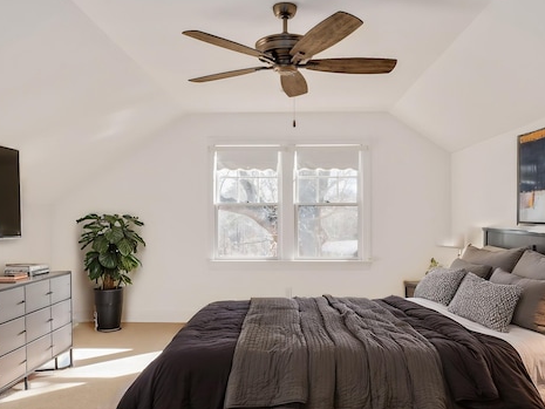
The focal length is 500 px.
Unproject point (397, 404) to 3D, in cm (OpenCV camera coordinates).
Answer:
(67, 107, 264)

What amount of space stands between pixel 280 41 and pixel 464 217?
3.69 metres

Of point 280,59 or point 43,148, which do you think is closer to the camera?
point 280,59

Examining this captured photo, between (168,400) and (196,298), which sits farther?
(196,298)

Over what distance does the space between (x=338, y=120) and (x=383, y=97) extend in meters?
0.87

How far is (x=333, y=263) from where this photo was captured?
6.21 m

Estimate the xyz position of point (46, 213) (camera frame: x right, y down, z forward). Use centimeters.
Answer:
(-270, 11, 604)

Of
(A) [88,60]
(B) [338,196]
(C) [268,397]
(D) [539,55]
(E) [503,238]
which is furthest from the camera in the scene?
(B) [338,196]

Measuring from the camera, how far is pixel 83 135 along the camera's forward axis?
16.5 feet

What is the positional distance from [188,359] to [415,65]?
312 cm

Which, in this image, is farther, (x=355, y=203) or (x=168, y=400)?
(x=355, y=203)

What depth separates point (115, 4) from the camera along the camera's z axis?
10.2 ft

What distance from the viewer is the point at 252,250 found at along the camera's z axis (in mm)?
6366

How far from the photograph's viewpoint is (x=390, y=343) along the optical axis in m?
2.87

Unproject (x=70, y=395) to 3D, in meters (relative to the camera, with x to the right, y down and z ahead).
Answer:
(-1.54, 1.46, 3.85)

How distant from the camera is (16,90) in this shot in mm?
3608

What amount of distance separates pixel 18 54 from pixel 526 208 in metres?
4.01

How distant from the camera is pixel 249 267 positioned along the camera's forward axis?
6.27 meters

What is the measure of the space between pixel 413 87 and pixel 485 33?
1.73m

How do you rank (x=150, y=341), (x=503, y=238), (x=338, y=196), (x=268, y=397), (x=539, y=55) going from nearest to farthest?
(x=268, y=397)
(x=539, y=55)
(x=503, y=238)
(x=150, y=341)
(x=338, y=196)

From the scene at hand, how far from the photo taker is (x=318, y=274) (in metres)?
6.25

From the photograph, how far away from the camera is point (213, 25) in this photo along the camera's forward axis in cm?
351

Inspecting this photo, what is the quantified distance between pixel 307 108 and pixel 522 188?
2.71 m
